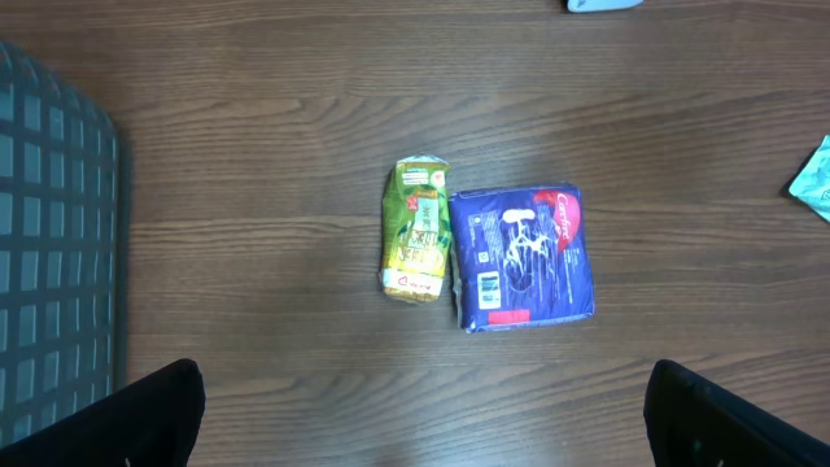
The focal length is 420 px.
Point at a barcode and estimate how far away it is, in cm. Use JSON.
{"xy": [488, 278], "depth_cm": 37.8}
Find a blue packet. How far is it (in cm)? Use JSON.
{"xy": [523, 280], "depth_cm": 37.7}
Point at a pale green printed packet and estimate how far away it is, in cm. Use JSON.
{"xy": [811, 183], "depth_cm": 45.2}
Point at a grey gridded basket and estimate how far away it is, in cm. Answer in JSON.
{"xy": [61, 161], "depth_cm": 32.3}
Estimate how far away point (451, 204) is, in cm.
39.1
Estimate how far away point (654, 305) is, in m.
0.44
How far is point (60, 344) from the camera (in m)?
0.33
